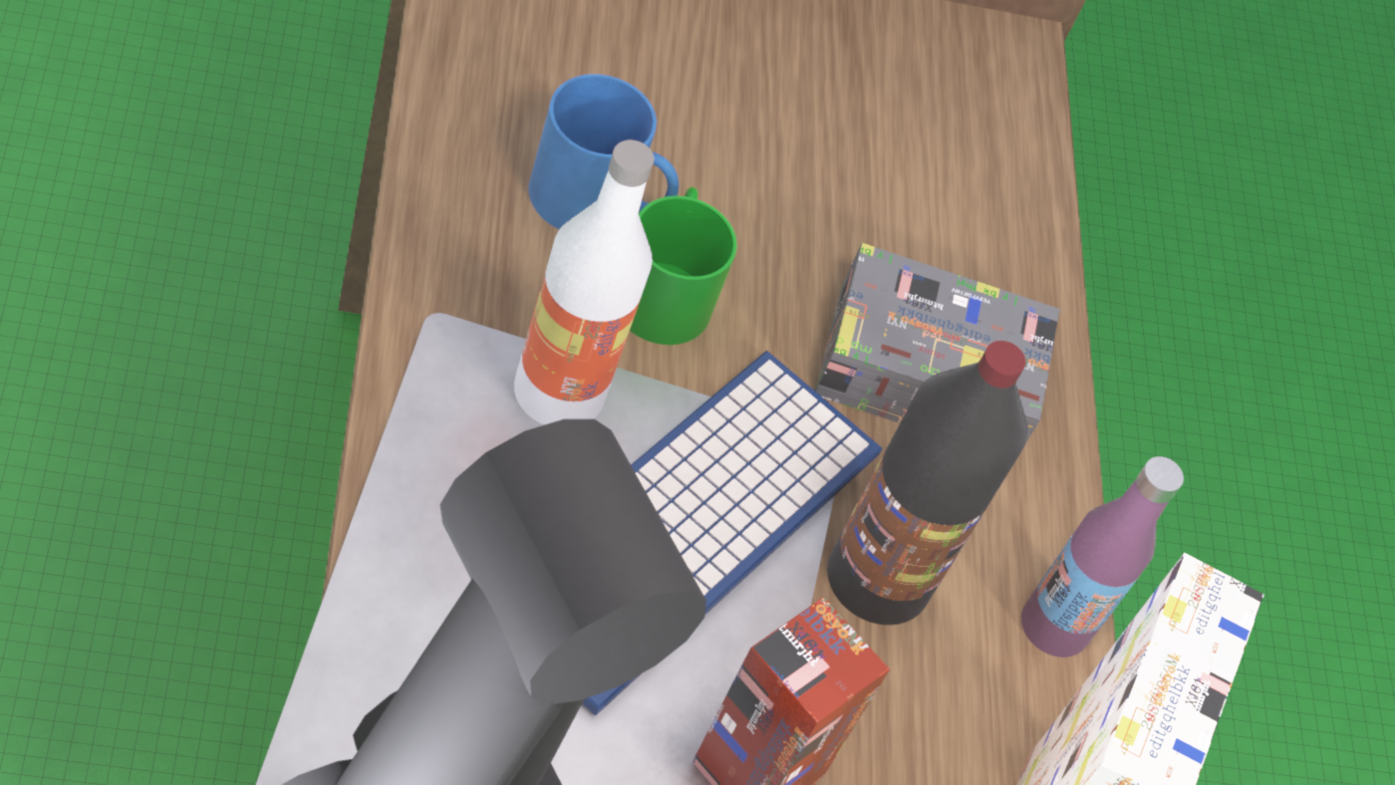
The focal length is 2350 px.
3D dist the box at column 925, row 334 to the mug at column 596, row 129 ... 1 foot
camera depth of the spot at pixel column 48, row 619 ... 8 feet
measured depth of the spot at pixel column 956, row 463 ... 6 feet
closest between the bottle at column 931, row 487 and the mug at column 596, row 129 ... the bottle
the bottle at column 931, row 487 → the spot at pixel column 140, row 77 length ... 5 feet
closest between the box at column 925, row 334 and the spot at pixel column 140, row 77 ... the box at column 925, row 334
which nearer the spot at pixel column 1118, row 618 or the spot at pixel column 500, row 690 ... the spot at pixel column 500, row 690
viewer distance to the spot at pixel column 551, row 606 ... 4 feet
